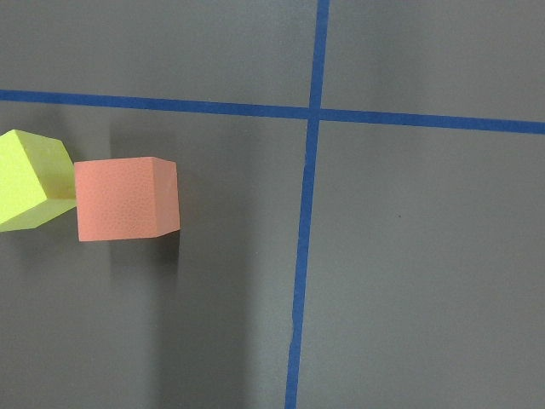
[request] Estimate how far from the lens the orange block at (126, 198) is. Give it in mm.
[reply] 293 mm.
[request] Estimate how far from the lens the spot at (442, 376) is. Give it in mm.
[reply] 346 mm.
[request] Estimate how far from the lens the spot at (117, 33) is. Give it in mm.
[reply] 352 mm.
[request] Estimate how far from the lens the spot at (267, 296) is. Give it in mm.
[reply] 352 mm.
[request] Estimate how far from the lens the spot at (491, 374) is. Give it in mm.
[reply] 344 mm.
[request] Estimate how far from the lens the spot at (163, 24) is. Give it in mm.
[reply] 349 mm.
